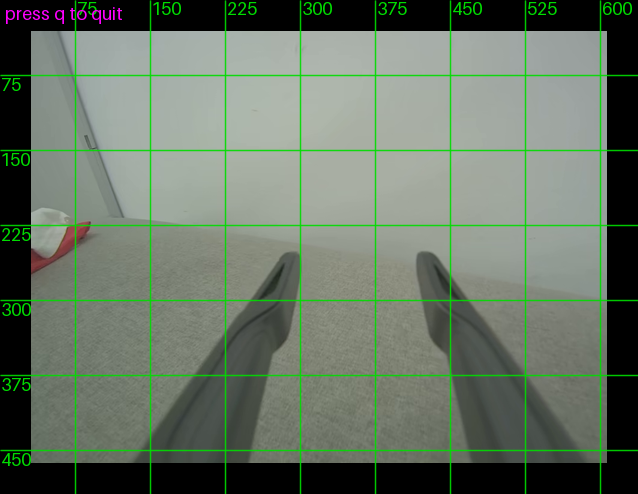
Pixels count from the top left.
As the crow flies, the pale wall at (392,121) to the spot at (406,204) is 13.6 centimetres.
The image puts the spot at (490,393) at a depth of 5.7 centimetres.
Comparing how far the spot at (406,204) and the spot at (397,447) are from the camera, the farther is the spot at (406,204).
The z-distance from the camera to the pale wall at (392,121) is 44.5 centimetres.
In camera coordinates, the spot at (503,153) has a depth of 38.5 centimetres.
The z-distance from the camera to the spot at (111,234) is 46.3 centimetres.
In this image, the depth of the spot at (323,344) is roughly 20.8 centimetres.
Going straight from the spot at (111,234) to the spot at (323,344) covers 41.1 centimetres.
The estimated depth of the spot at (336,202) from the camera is 55.4 centimetres.
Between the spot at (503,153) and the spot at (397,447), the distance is 40.7 centimetres.
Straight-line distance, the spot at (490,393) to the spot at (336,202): 51.0 centimetres.
